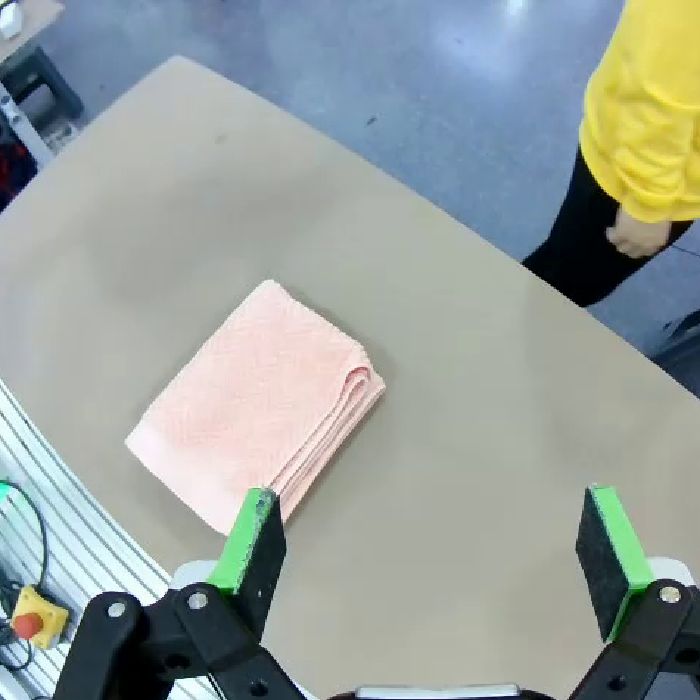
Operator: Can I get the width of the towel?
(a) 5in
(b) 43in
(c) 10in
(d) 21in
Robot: (c)
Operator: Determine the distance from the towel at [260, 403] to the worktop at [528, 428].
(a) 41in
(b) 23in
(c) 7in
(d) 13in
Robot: (d)
